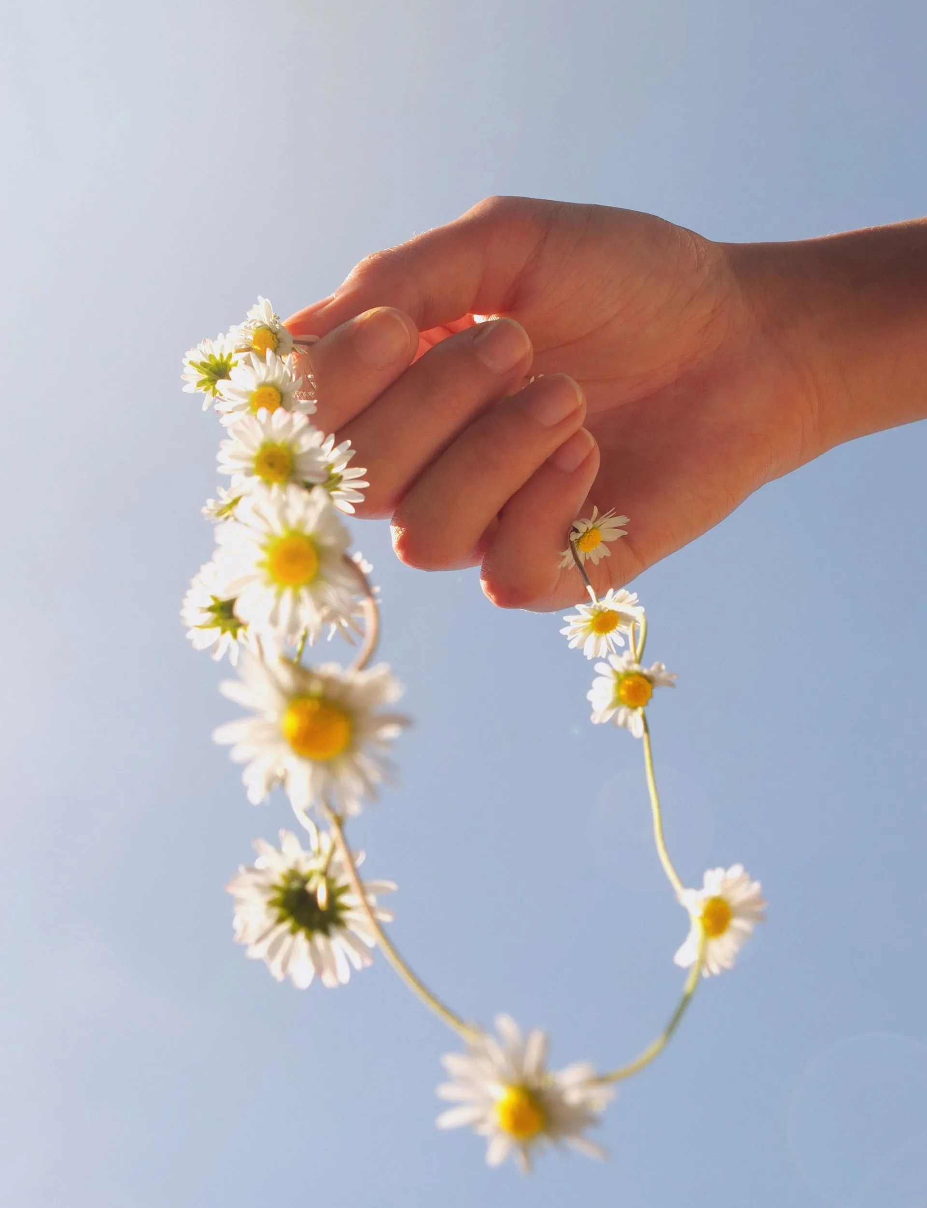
Of the two, the spot at pixel [317, 532] and the flower stem at [389, 943], the farther is the spot at pixel [317, 532].
The depth of the spot at pixel [304, 464] minus the depth of the spot at pixel [339, 713] comes out to 4 cm.
The depth at the spot at pixel [340, 748] is 16 cm.
